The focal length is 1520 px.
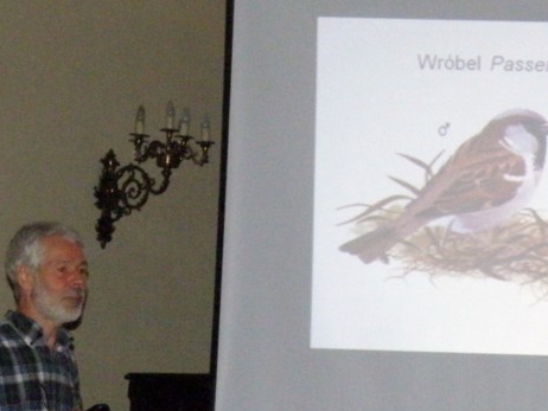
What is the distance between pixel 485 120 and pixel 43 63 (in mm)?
2511

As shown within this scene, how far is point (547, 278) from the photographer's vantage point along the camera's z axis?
4821mm

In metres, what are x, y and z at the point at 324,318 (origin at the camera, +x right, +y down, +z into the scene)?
(0.16, 0.36, 4.87)

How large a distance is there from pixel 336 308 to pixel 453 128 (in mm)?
699

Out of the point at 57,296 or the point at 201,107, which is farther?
the point at 201,107

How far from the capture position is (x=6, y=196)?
6.56 meters

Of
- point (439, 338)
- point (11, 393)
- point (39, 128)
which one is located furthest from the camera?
point (39, 128)

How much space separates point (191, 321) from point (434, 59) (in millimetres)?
2907

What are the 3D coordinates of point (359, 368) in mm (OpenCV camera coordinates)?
(275, 523, 4843)

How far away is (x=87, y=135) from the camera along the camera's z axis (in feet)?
22.9

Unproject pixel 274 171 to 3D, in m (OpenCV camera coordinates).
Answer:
(0.00, -0.11, 4.99)

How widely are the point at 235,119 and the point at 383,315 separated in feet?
2.66

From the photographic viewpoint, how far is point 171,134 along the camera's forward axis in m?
7.19

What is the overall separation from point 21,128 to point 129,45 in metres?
0.80

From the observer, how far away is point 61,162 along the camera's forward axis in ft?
22.4

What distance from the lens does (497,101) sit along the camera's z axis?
16.2 ft

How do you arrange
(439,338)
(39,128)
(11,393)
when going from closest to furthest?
(11,393) < (439,338) < (39,128)

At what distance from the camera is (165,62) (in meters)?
7.37

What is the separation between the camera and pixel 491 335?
4.83m

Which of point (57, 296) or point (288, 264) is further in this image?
point (288, 264)

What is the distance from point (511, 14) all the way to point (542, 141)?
425 millimetres

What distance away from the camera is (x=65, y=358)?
3922 mm

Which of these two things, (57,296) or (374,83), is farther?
(374,83)
